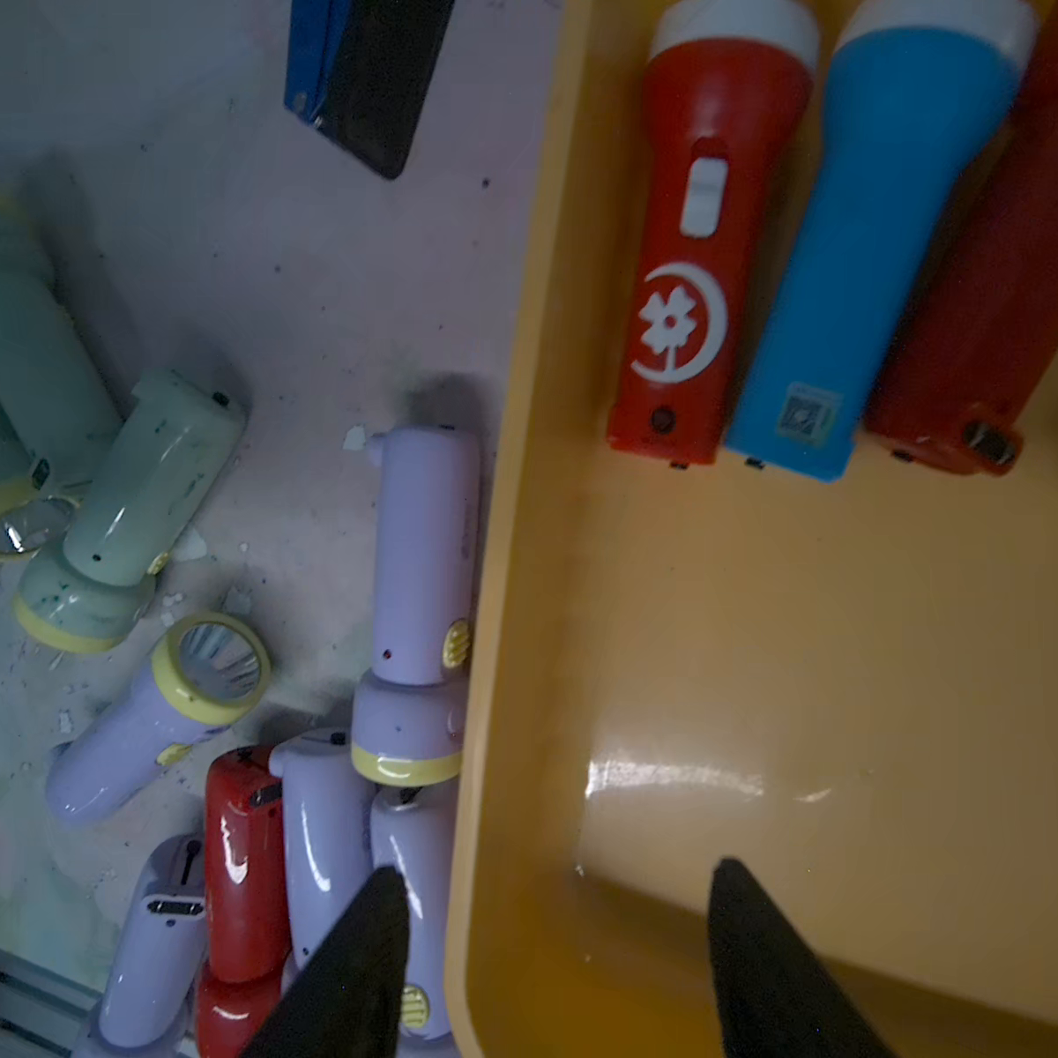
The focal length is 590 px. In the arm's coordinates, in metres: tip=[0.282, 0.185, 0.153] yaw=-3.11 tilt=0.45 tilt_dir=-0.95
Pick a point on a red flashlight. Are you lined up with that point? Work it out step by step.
Red flashlight: pixel (726, 90)
Going straight down, the gripper lands at: (640, 653)
Offset right in the image ~ 0.025 m
Offset up in the image ~ 0.160 m
Image right, in the arm's axes = (cos(yaw), sin(yaw)) = (cos(-3.11), sin(-3.11)) = (-1.000, -0.032)
Image up, in the arm's axes = (-sin(yaw), cos(yaw)) = (0.032, -1.000)
Move = offset right * image right + offset up * image up = 0.025 * (-1.000, -0.032) + 0.160 * (0.032, -1.000) = (-0.020, -0.161) m
Goal = tip + move = (0.282, 0.185) + (-0.020, -0.161) = (0.262, 0.024) m
Length of the move = sqrt((-0.020)**2 + (-0.161)**2) = 0.162 m
Lined up (within 0.02 m)? 0.162 >= 0.02, so no
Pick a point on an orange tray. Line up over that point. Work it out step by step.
Orange tray: pixel (1025, 751)
Going straight down, the gripper lands at: (640, 653)
Offset right in the image ~ 0.128 m
Offset up in the image ~ -0.022 m
Image right, in the arm's axes = (cos(yaw), sin(yaw)) = (cos(-3.11), sin(-3.11)) = (-1.000, -0.032)
Image up, in the arm's axes = (-sin(yaw), cos(yaw)) = (0.032, -1.000)
Move = offset right * image right + offset up * image up = 0.128 * (-1.000, -0.032) + (-0.022) * (0.032, -1.000) = (-0.129, 0.018) m
Goal = tip + move = (0.282, 0.185) + (-0.129, 0.018) = (0.153, 0.203) m
Length of the move = sqrt((-0.129)**2 + 0.018**2) = 0.130 m
Already lined up (within 0.02 m)? 0.130 >= 0.02, so no
